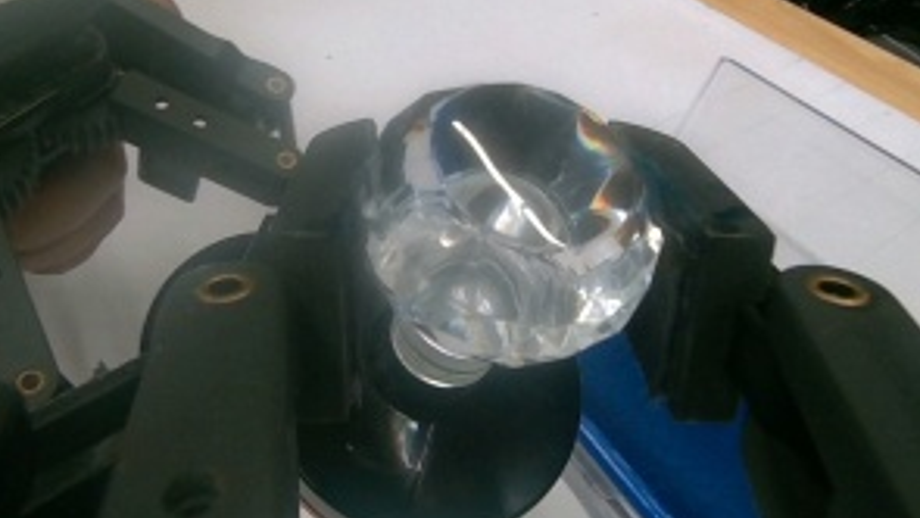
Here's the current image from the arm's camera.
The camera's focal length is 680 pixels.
1. width check, the faceted knob at pixel (513, 232) vs 5cm: is it wider
(yes/no)
No.
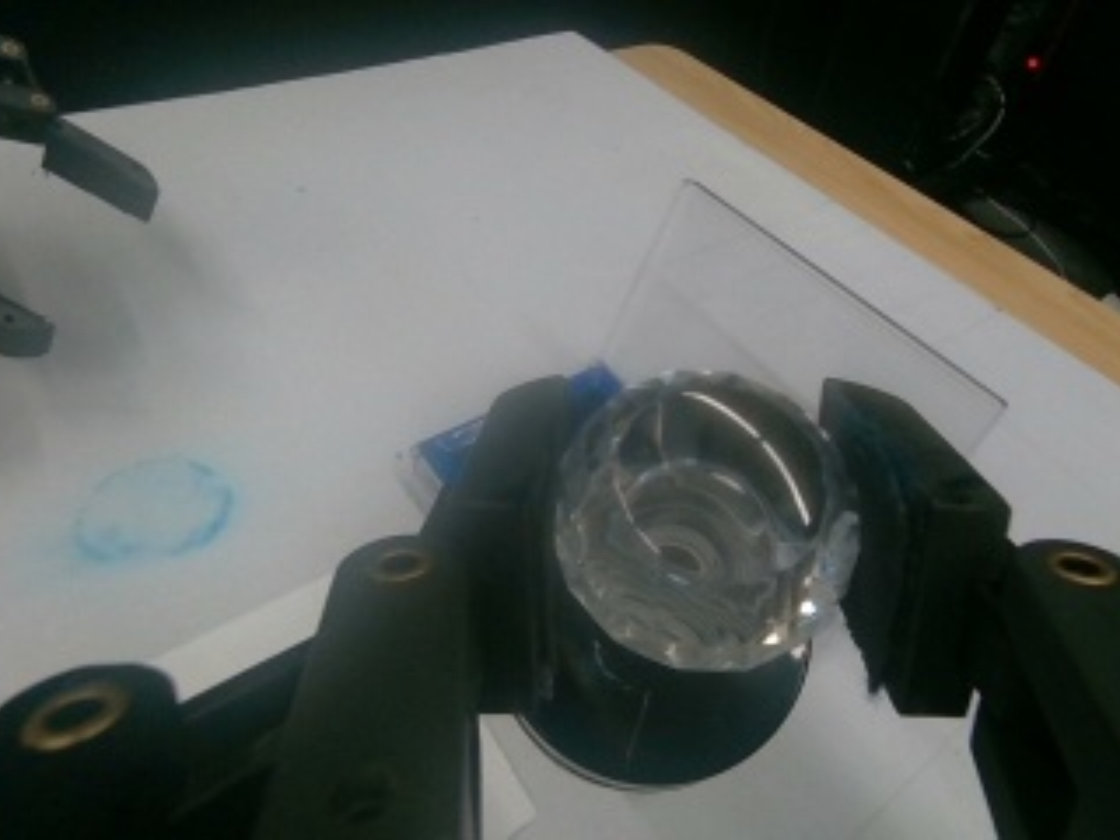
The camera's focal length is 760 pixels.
2. width check, the blue imprint at pixel (155, 512) vs 8.8cm: is it wider
(yes/no)
No.
